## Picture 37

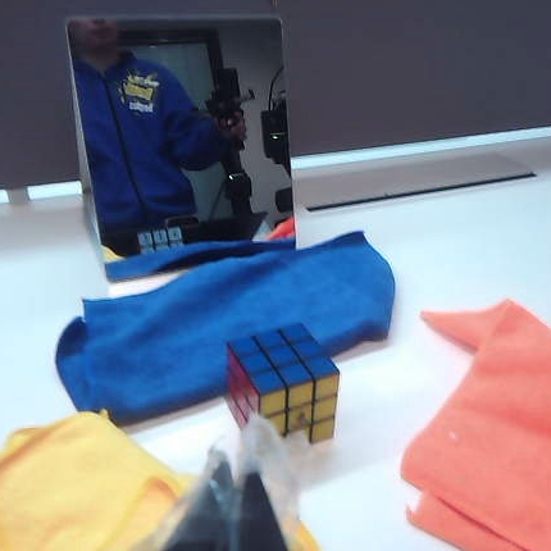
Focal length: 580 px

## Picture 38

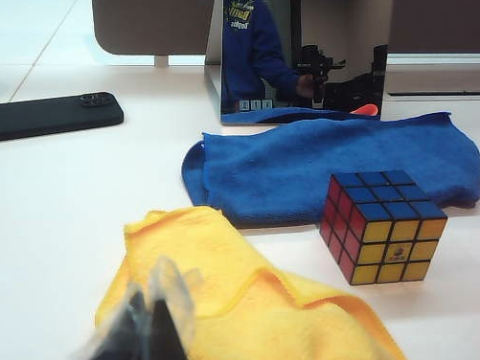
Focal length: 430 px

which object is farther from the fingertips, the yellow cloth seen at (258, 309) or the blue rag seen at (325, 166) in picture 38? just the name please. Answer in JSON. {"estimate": "blue rag"}
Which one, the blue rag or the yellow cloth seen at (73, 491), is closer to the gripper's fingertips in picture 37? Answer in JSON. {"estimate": "yellow cloth"}
